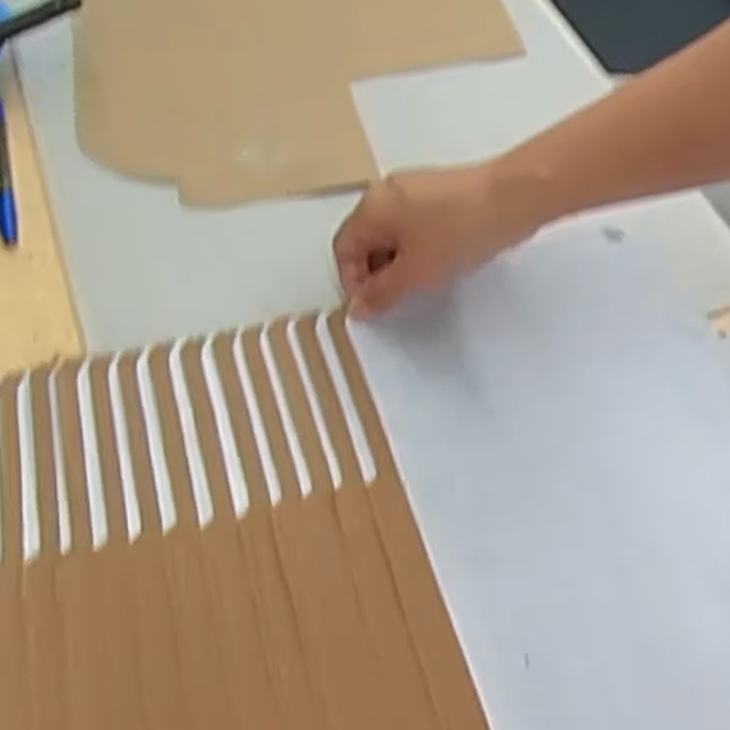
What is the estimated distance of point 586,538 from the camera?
1.463ft

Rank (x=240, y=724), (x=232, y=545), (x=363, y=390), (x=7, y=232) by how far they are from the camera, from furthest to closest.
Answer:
(x=7, y=232) → (x=363, y=390) → (x=232, y=545) → (x=240, y=724)

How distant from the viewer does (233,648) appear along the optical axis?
410 mm

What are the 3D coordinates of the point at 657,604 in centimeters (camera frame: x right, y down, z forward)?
(12.8, 10.4, 42.9)

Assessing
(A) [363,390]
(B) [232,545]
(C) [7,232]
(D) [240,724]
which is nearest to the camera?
(D) [240,724]

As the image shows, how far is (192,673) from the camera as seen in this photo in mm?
401

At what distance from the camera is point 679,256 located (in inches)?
21.77

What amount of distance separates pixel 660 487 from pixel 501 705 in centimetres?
13.2

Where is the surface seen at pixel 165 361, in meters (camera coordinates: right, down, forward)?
(-0.104, -0.002, 0.505)

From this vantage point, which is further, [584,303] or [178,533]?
[584,303]

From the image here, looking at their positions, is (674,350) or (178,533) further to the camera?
(674,350)

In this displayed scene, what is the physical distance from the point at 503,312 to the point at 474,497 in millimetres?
115

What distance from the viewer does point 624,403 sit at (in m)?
0.497

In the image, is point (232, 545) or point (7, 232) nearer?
point (232, 545)

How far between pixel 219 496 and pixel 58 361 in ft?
0.407

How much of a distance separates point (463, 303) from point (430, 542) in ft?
0.467

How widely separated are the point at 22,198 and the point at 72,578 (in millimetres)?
259

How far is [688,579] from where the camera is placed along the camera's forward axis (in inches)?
17.14

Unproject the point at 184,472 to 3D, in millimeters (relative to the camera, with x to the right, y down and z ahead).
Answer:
(-86, 51, 462)

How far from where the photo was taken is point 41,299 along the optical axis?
0.543 meters

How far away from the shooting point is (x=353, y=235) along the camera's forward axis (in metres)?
0.509

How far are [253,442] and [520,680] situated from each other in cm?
16.5

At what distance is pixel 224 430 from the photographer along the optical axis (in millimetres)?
474
